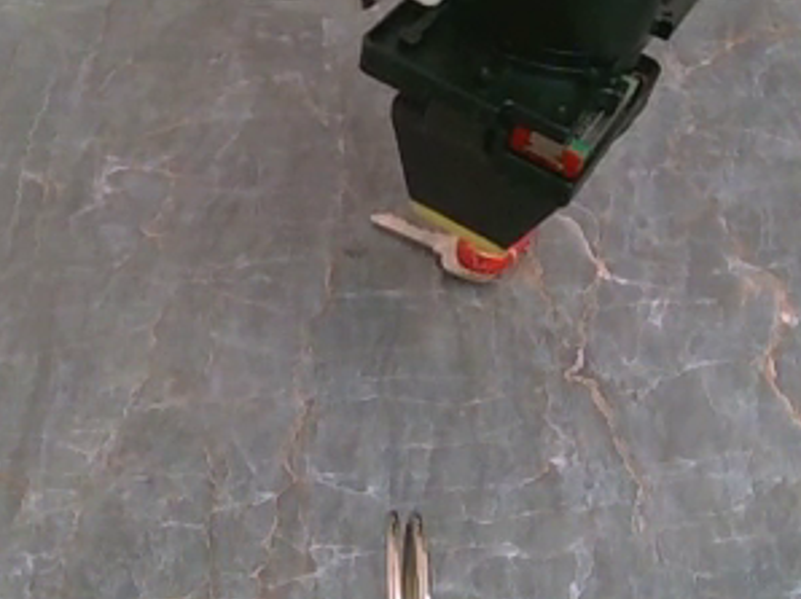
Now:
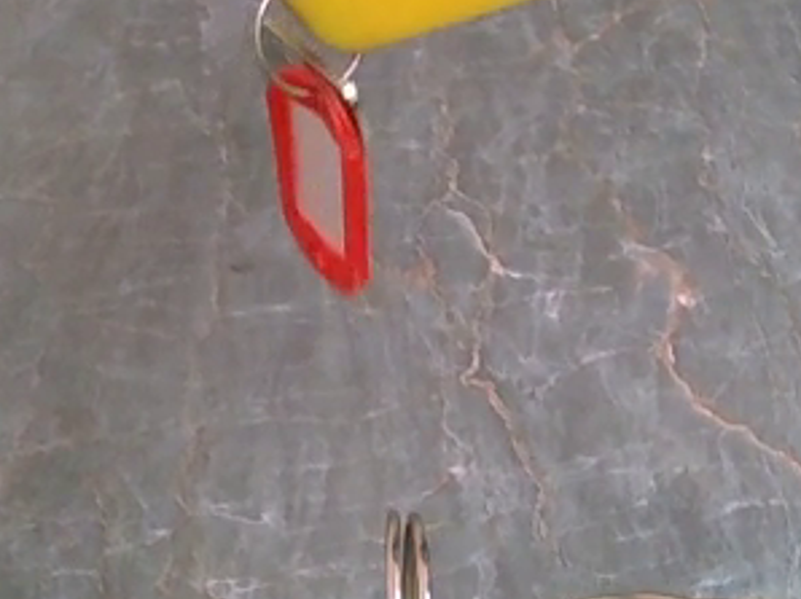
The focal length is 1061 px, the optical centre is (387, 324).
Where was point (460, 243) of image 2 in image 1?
[568, 246]
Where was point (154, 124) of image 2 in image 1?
[275, 112]
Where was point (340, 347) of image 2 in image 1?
[447, 335]
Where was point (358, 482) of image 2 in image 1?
[461, 464]
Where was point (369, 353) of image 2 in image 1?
[476, 343]
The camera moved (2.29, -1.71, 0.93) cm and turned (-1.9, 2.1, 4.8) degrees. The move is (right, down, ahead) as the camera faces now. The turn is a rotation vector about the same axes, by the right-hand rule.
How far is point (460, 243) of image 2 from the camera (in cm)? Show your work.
In image 1: (568, 246)
Lens distortion: small
Corrected for the turn = (568, 246) rotated by (1.9, -2.1, -4.8) degrees = (520, 198)
Shift in x = 520 − 460 = 60 px
Pixels from centre = 520 − 387 = 133 px
Depth = (focal length × move right − pixels from centre × move ahead) ÷ shift = (1061 × 2.29 − 133 × 0.93) ÷ 60 = (2429.69 − 123.69) ÷ 60 = 2306 ÷ 60 = 38.4 cm
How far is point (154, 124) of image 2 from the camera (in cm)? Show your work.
In image 1: (275, 112)
Lens distortion: small
Corrected for the turn = (275, 112) rotated by (1.9, -2.1, -4.8) degrees = (216, 86)
Shift in x = 216 − 154 = 62 px
Pixels from centre = 216 − 387 = -171 px
Depth = (focal length × move right − pixels from centre × move ahead) ÷ shift = (1061 × 2.29 − (-171) × 0.93) ÷ 62 = (2429.69 − (-159.03)) ÷ 62 = 2588.72 ÷ 62 = 41.8 cm
